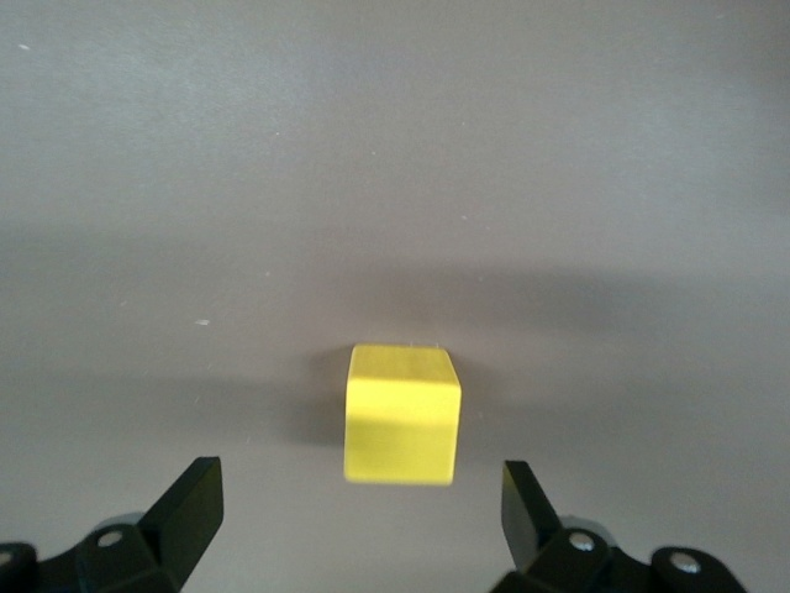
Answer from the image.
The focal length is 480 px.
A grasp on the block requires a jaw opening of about 1.9 inches.
